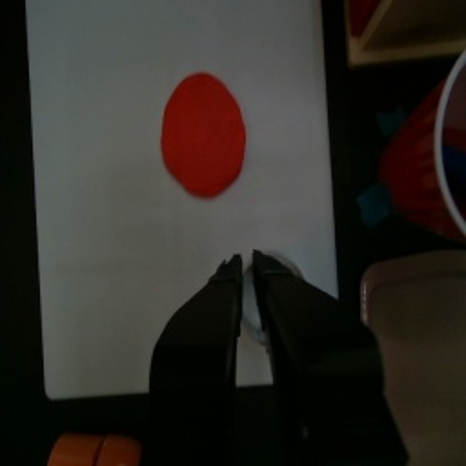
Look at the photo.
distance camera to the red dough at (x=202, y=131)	25.4 centimeters
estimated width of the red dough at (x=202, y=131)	7.4 centimeters
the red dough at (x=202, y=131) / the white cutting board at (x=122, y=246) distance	10.6 centimeters
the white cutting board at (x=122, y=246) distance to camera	25.7 centimeters
